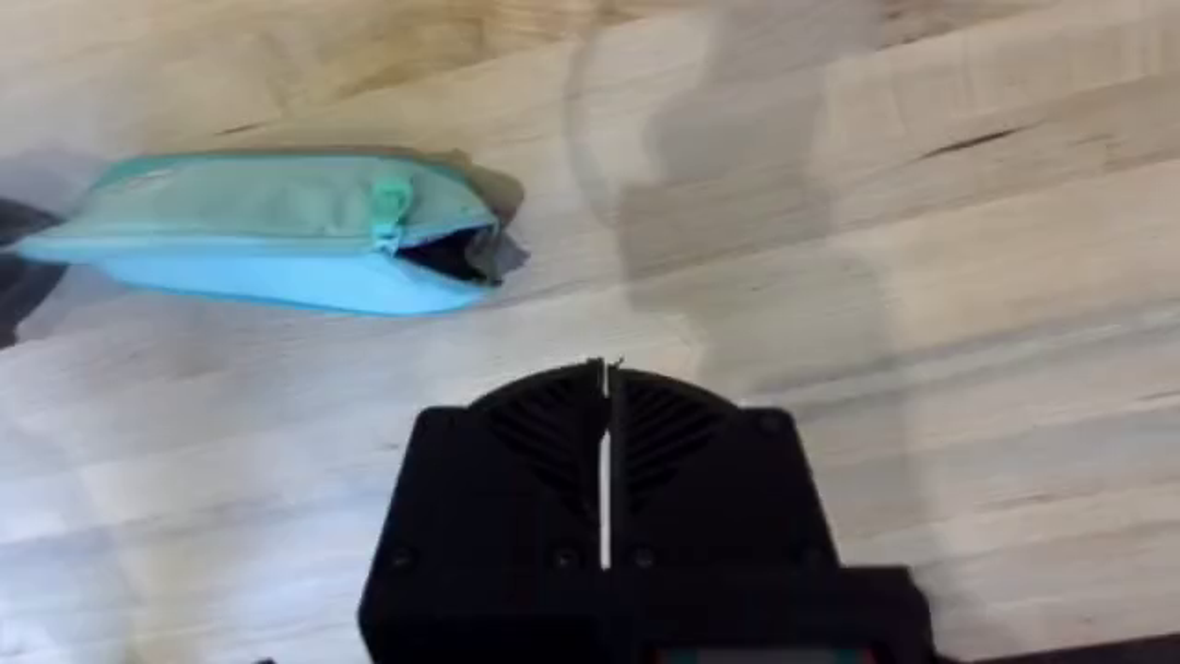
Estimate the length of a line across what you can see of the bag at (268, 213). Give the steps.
Actual span ≈ 8.0 cm
Opposite edges: (268, 152), (268, 303)
Apparent span = 303 - 152 = 151 px
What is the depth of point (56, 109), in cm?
38.6
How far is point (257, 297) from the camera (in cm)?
36.5
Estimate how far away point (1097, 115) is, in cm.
35.9
